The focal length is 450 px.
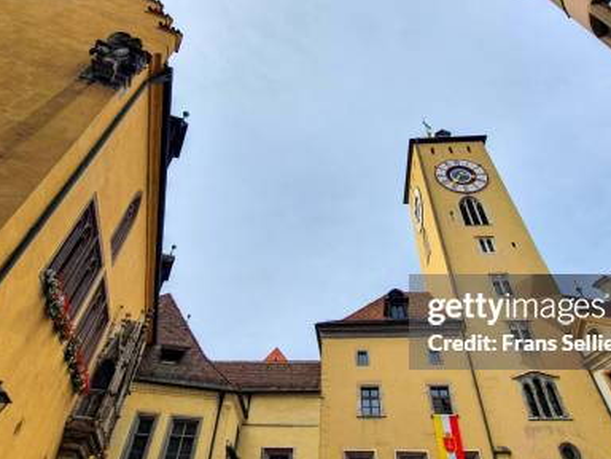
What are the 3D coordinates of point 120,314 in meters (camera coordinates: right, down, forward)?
(-5.62, 2.54, 14.16)

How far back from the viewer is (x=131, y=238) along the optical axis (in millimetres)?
13868

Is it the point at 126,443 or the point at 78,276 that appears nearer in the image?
the point at 78,276

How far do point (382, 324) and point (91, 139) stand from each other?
16.2 meters

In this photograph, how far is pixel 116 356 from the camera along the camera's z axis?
13.5 m

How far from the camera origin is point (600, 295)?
20.5m

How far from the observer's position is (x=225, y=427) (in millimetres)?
16987

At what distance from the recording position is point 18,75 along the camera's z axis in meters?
8.57

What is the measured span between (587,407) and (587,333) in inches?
119

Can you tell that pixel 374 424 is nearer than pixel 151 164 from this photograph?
No

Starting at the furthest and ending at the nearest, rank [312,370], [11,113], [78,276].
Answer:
[312,370], [78,276], [11,113]

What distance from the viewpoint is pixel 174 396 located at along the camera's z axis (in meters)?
17.4

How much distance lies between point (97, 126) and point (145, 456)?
12151 mm

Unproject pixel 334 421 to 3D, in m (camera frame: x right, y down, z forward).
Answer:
(1.22, 7.58, 18.50)

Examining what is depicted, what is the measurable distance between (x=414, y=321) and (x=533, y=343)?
532 centimetres

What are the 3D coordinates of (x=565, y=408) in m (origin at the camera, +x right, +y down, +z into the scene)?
(10.35, 7.04, 18.01)

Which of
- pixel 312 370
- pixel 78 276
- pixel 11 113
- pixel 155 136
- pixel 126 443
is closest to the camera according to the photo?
pixel 11 113

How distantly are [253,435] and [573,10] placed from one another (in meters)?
18.2

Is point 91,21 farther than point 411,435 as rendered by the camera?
No

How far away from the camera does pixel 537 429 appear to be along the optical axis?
57.6ft

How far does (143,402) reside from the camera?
1716 cm

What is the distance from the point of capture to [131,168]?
1192 cm

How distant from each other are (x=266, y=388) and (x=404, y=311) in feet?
24.9
